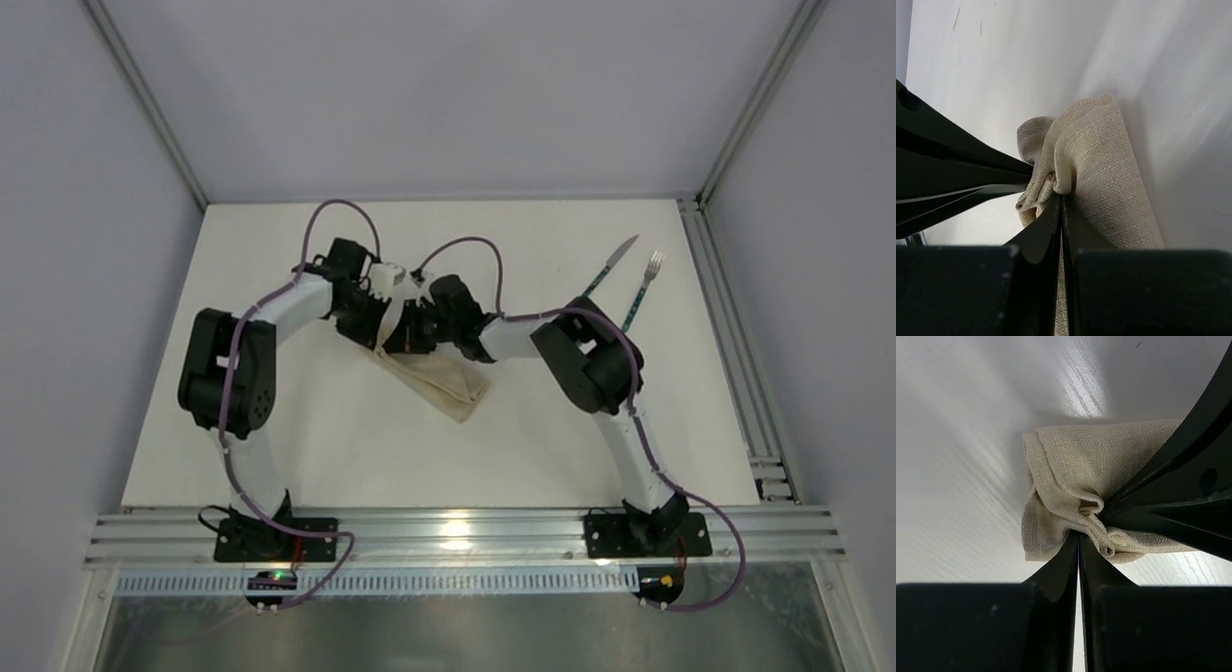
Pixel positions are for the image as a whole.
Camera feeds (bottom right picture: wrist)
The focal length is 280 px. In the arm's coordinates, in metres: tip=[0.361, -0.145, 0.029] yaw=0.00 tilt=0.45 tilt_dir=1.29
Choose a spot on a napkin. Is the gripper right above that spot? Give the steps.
Napkin: at (1090, 476)
Spot straight below the gripper: (1073, 521)
Error right in the image: about 0.006 m
Error up in the image: about 0.037 m
Image right, in the arm's axes = (cos(yaw), sin(yaw)) = (cos(0.00), sin(0.00)) = (1.000, 0.000)
Image up, in the arm's axes = (-sin(yaw), cos(yaw)) = (0.000, 1.000)
Move = error right * image right + error up * image up = 0.006 * (1.000, 0.000) + 0.037 * (0.000, 1.000) = (0.006, 0.037) m
Target = tip + move = (0.361, -0.145) + (0.006, 0.037) = (0.367, -0.108) m
Distance to move = sqrt(0.006^2 + 0.037^2) = 0.037 m
Lined up (within 0.02 m)? 0.037 >= 0.02, so no
